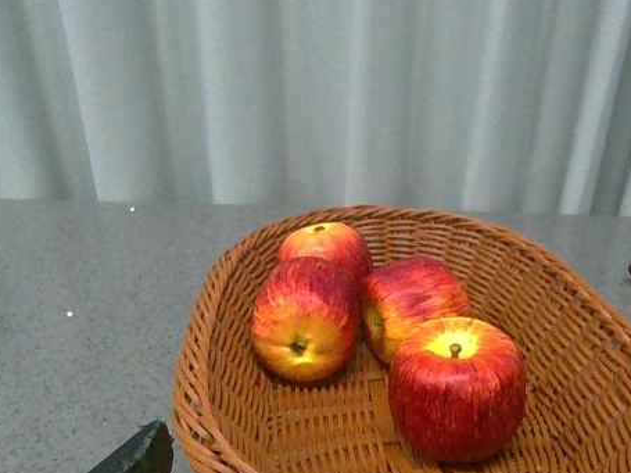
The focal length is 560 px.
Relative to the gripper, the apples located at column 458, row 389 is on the right.
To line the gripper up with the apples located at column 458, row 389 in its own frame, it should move 1.6 in right and 3.2 in down.
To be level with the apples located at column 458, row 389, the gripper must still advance 4.6 in.
